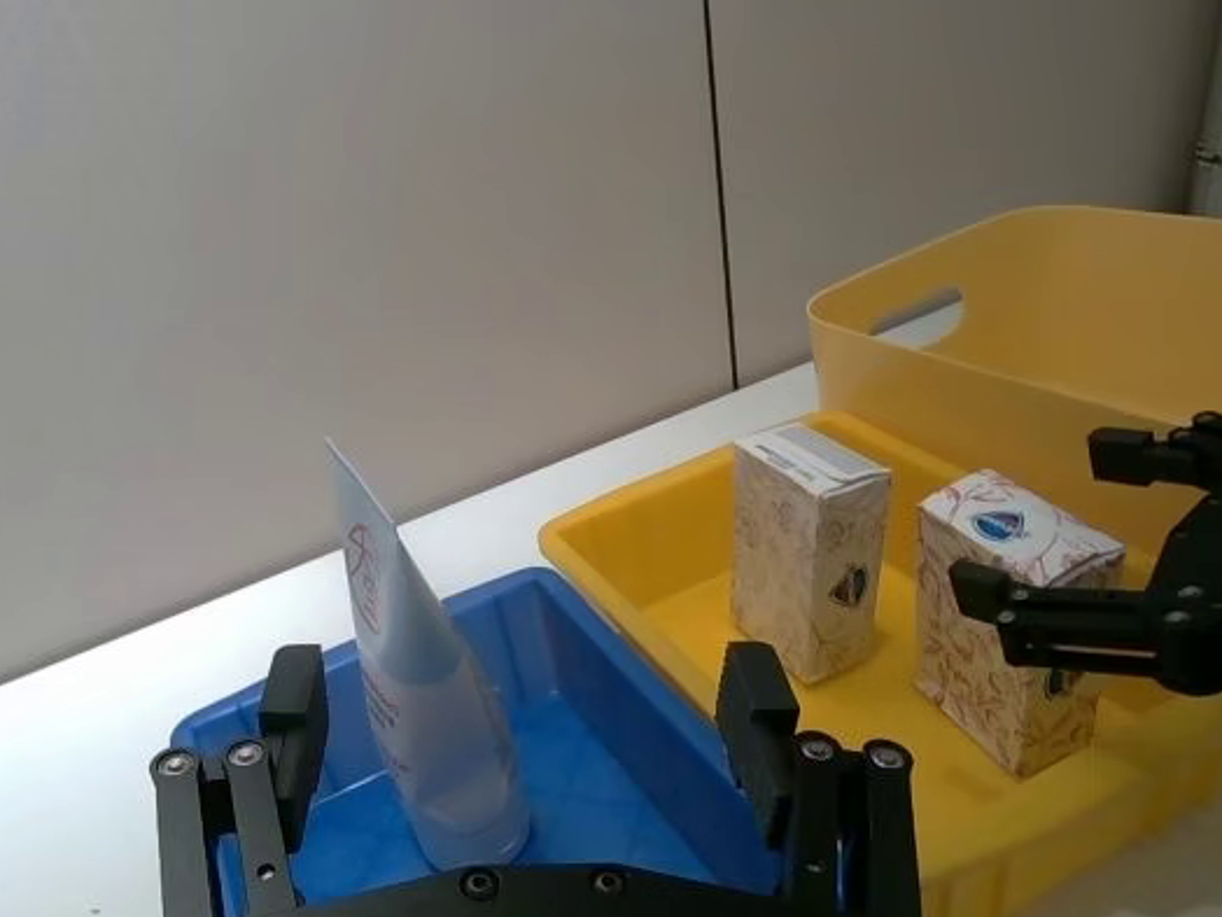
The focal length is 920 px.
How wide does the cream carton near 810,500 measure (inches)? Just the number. 2.5
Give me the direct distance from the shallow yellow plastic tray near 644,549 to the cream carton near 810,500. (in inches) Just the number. 4.3
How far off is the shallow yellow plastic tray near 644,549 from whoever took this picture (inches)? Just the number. 17.9
